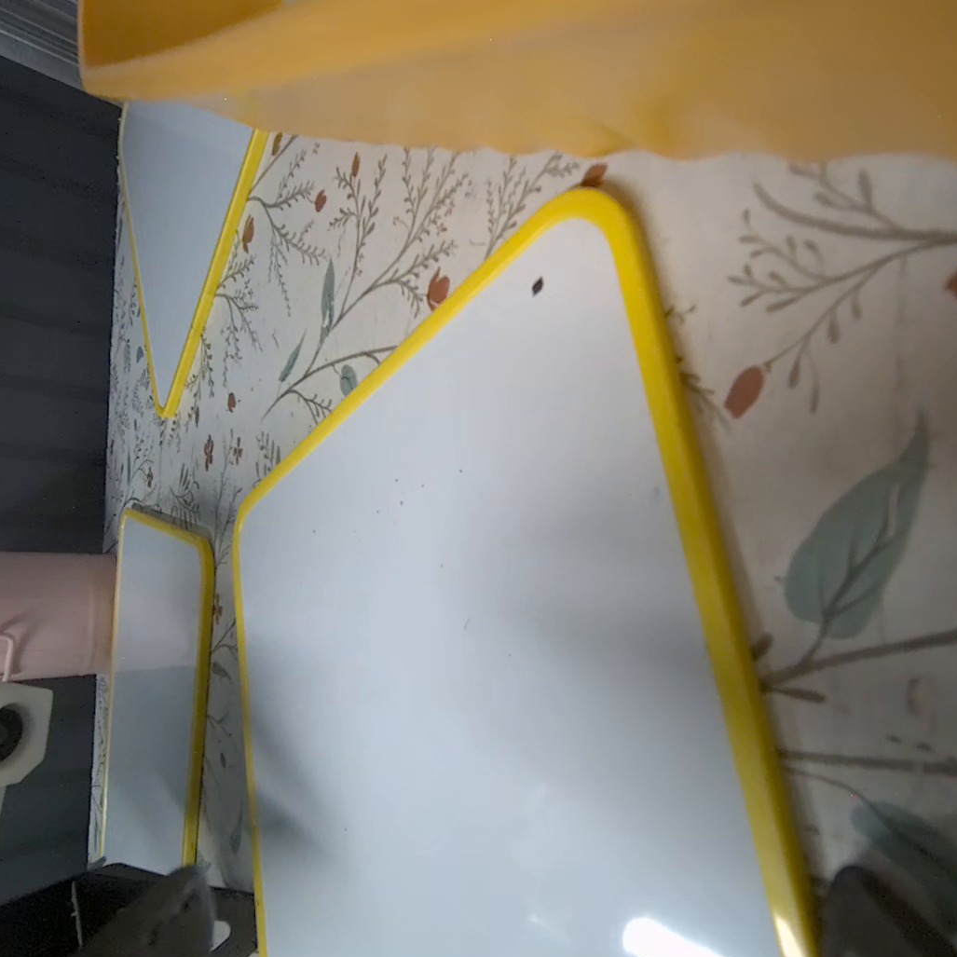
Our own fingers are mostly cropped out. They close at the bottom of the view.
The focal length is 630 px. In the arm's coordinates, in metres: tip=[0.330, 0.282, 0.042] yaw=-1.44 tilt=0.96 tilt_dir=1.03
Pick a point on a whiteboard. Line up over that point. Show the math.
Whiteboard: at (522, 945)
Going straight down, the gripper lands at: (661, 848)
Error right in the picture ~ -0.038 m
Error up in the picture ~ -0.030 m
Picture right, in the arm's axes = (cos(yaw), sin(yaw)) = (cos(-1.44), sin(-1.44)) = (0.130, -0.991)
Picture up, in the arm's axes = (-sin(yaw), cos(yaw)) = (0.991, 0.130)
Move = error right * picture right + error up * picture up = -0.038 * (0.130, -0.991) + (-0.030) * (0.991, 0.130) = (-0.035, 0.034) m
Target = tip + move = (0.330, 0.282) + (-0.035, 0.034) = (0.295, 0.316) m
Distance to move = sqrt((-0.035)**2 + 0.034**2) = 0.049 m
Lined up before the move (within 0.02 m)? 0.049 >= 0.02, so no
